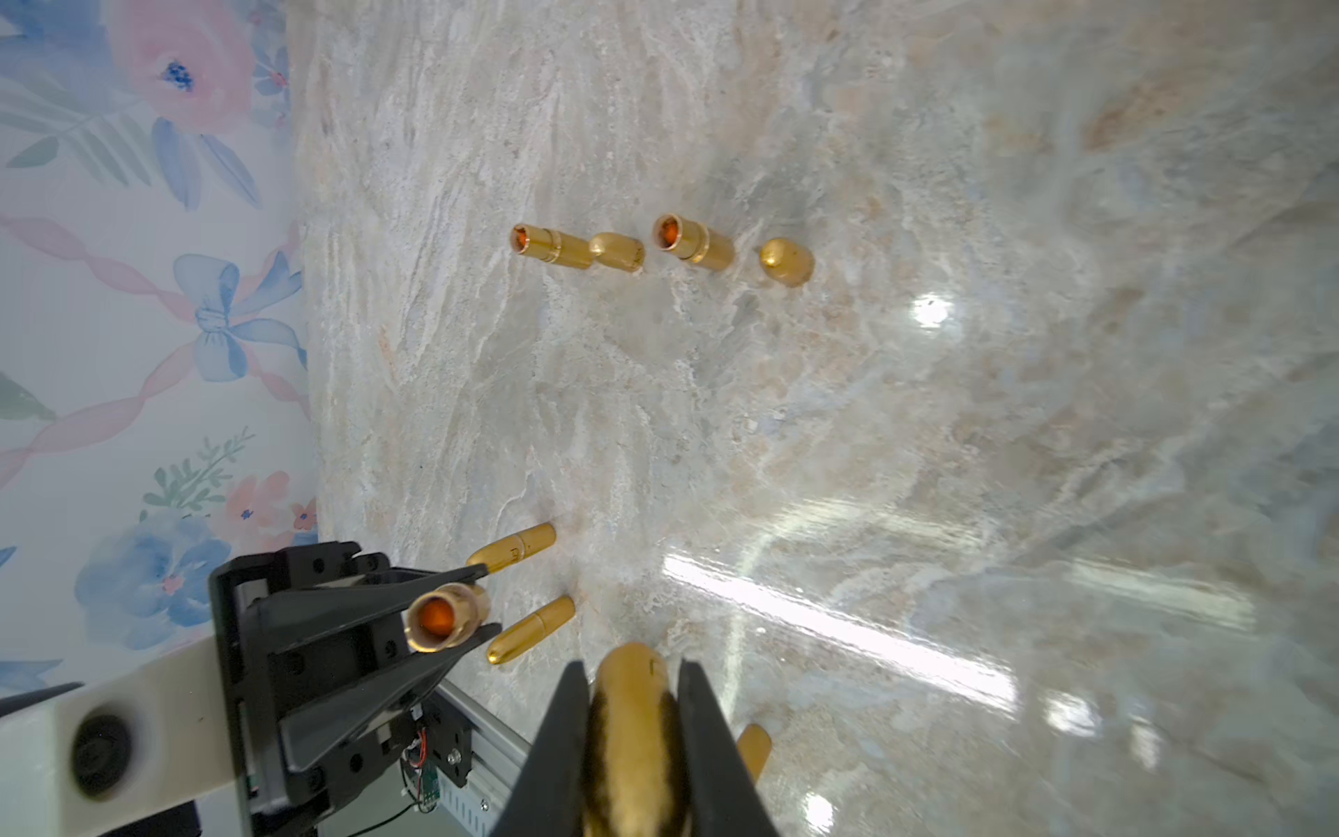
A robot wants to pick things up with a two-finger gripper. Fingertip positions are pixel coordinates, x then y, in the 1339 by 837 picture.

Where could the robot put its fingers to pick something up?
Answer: [[605, 209], [637, 297]]

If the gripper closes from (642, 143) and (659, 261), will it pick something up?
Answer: No

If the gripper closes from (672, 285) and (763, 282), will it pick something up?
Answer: No

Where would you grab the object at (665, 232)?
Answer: [[686, 282], [714, 205]]

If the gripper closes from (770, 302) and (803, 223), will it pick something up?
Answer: Yes

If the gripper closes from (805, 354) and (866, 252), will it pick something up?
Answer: No

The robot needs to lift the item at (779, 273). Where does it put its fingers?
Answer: [[769, 301], [810, 224]]

